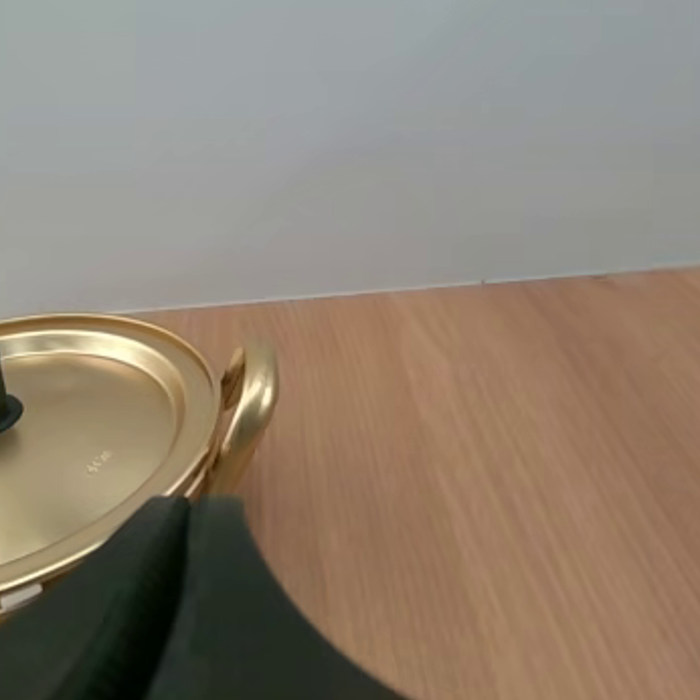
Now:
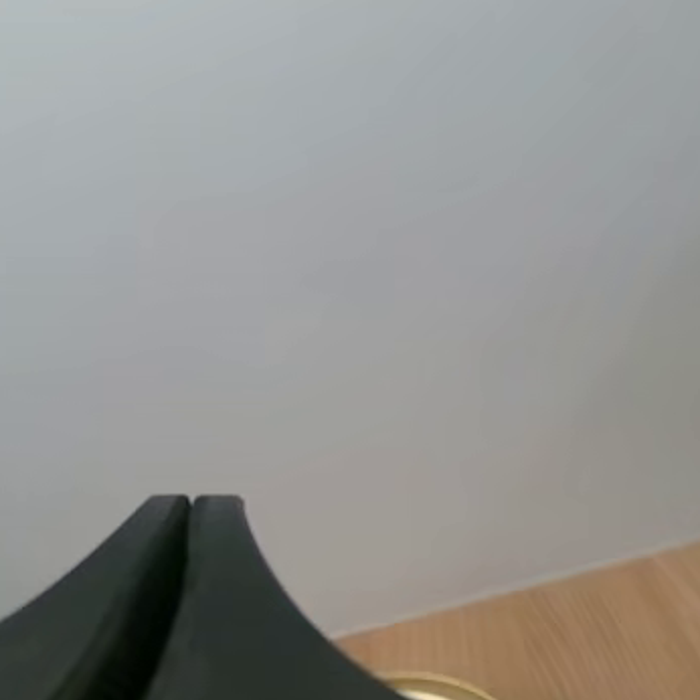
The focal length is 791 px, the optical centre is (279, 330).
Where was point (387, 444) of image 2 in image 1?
[147, 101]
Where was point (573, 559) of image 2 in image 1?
[314, 281]
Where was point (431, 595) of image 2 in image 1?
[160, 291]
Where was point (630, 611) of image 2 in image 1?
[354, 332]
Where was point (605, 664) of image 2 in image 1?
[316, 370]
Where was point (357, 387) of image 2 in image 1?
[126, 20]
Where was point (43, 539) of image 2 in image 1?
out of view
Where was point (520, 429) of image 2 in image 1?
[296, 122]
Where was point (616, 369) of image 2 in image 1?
[411, 77]
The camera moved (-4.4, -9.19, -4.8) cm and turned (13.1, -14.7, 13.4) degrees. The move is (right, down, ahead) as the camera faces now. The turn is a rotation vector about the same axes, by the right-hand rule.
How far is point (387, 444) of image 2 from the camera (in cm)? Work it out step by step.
In image 1: (147, 101)
Lens distortion: small
Without the rotation = (147, 101) rotated by (-13.1, 14.7, -13.4) degrees = (325, 301)
Shift in y = 301 - 444 = -143 px
Pixels from centre = 301 - 330 = -29 px
Depth = (focal length × move down - pixels from centre × move ahead) / shift = (791 × (-9.19) - (-29) × (-4.8)) / (-143) = (-7269.29 - 139.2) / (-143) = -7408.49 / (-143) = 51.8 cm
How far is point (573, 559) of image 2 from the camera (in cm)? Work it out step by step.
In image 1: (314, 281)
Lens distortion: small
Without the rotation = (314, 281) rotated by (-13.1, 14.7, -13.4) degrees = (534, 432)
Shift in y = 432 - 559 = -127 px
Pixels from centre = 432 - 330 = 102 px
Depth = (focal length × move down - pixels from centre × move ahead) / shift = (791 × (-9.19) - 102 × (-4.8)) / (-127) = (-7269.29 - (-489.6)) / (-127) = -6779.69 / (-127) = 53.4 cm
